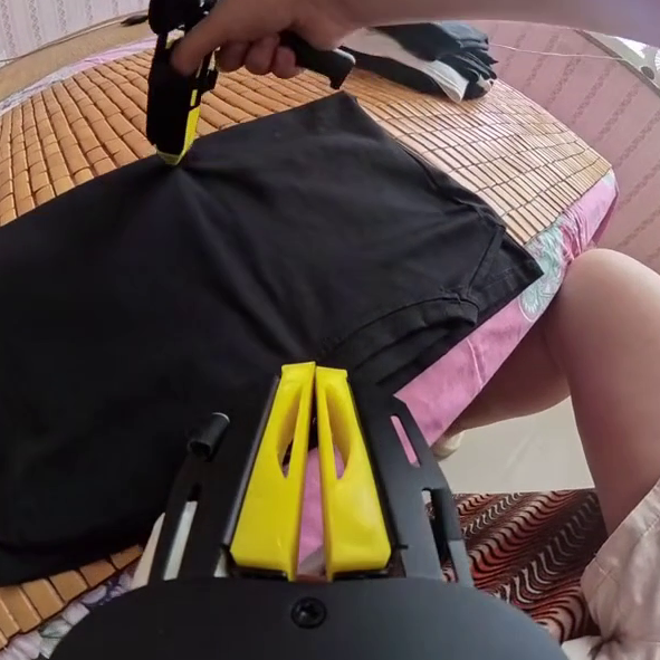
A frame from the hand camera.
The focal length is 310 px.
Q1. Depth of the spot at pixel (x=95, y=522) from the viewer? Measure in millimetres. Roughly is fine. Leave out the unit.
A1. 120

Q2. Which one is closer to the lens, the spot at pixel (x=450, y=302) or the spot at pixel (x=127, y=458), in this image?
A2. spot at pixel (x=127, y=458)

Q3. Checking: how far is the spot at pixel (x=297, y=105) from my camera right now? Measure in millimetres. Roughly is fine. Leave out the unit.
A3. 369

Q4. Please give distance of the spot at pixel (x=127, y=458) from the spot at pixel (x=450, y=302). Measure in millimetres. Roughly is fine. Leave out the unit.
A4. 242

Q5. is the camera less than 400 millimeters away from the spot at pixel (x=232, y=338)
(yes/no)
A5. Yes.

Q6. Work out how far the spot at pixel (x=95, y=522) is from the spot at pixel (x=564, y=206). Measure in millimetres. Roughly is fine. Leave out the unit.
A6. 638

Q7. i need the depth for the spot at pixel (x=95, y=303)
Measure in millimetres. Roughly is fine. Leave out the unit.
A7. 178

